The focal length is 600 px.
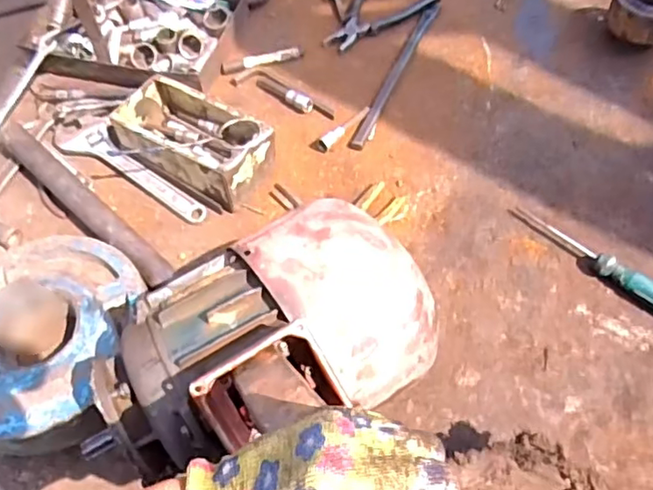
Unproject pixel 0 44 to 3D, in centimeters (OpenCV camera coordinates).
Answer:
(-54.3, -33.4, 100.7)

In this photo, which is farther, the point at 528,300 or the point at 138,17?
the point at 138,17

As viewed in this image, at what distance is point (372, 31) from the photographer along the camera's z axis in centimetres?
97.1

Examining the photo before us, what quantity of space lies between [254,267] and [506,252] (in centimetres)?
36.5

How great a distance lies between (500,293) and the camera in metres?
0.709

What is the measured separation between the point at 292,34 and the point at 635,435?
2.473 ft

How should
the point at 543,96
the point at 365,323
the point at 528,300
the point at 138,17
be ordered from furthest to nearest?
the point at 138,17 → the point at 543,96 → the point at 528,300 → the point at 365,323

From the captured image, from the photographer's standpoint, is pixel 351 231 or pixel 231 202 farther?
pixel 231 202

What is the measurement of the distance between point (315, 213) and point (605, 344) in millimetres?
364

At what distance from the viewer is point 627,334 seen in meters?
0.667

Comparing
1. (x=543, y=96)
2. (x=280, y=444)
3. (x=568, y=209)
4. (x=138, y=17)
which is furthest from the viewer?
(x=138, y=17)

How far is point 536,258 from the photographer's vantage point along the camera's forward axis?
732 millimetres

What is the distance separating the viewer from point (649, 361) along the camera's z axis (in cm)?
65.1

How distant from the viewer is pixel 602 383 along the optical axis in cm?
63.8

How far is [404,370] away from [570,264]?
0.311 meters

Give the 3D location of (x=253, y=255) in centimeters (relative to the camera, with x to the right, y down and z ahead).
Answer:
(-6.3, 0.9, 51.8)

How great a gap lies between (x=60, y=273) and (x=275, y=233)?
1.003 feet

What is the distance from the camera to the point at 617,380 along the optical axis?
0.638 metres

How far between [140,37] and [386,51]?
15.00 inches

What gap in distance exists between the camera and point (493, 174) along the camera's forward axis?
811 mm

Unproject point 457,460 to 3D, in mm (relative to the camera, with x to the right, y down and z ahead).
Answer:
(117, 191, 530)

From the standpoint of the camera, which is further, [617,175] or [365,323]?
[617,175]

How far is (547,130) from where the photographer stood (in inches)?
33.46
